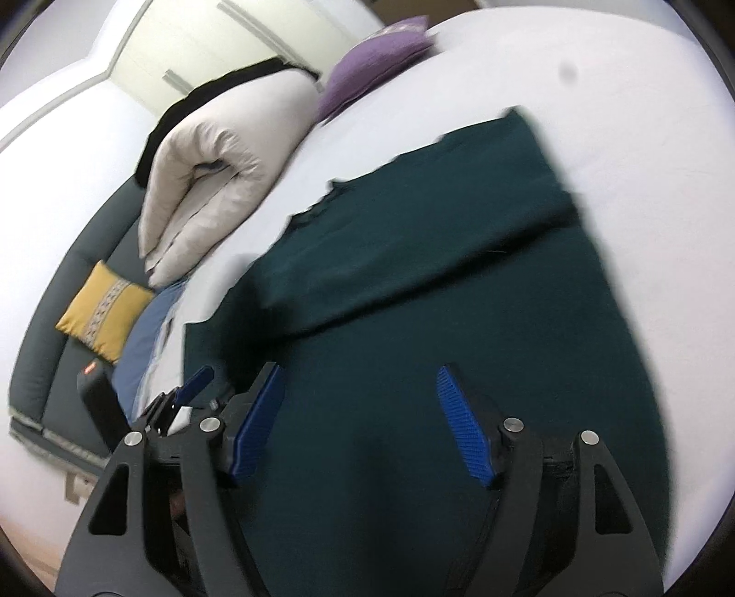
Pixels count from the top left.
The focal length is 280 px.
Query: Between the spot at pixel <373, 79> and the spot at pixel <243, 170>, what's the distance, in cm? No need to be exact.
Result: about 45 cm
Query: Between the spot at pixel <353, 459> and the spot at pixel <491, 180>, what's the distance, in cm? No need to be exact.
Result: about 26 cm
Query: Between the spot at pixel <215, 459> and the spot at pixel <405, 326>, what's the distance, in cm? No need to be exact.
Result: about 18 cm
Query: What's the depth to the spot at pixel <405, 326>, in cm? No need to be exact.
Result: about 22 cm
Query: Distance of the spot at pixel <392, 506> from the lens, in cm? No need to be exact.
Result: about 15 cm
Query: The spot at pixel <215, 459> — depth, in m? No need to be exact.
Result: about 0.06 m
